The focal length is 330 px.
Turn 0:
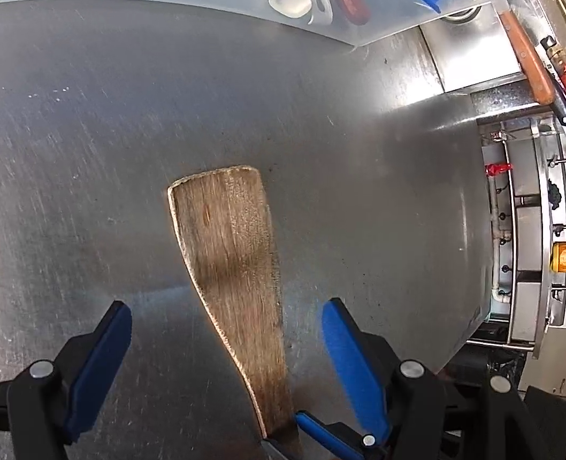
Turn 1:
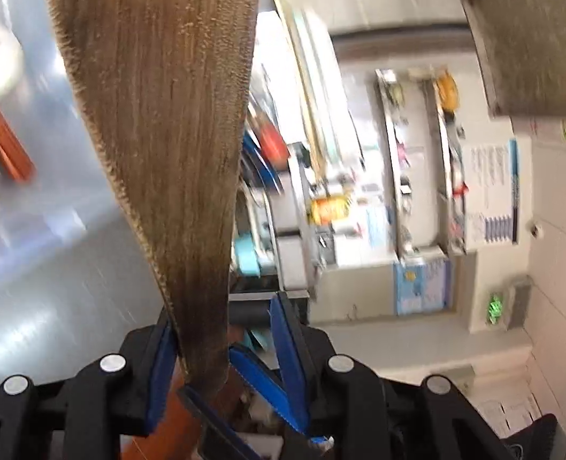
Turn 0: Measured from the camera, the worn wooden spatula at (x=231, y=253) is 17.5 cm away.
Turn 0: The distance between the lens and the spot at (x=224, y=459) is 16.5 cm.
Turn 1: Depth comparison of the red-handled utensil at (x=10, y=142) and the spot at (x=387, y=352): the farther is the spot at (x=387, y=352).
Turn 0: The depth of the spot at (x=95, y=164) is 13.3 cm.
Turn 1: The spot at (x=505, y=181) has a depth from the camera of 216.7 cm.
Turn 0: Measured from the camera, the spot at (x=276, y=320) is 19.3 cm away.
